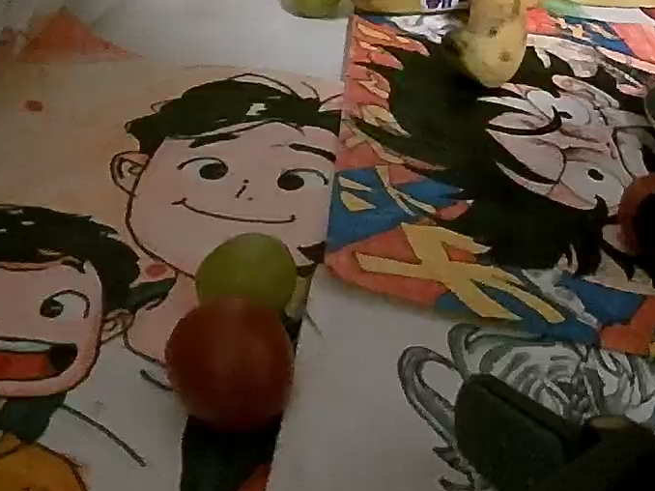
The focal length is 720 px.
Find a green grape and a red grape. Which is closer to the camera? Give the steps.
Green grape: pixel (245, 272), depth ≈ 19.3 cm
Red grape: pixel (228, 363), depth ≈ 16.2 cm
Depths: 16.2 < 19.3
Answer: red grape
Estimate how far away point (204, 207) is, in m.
0.243
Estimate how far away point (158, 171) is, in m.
0.258
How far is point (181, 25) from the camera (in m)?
0.351
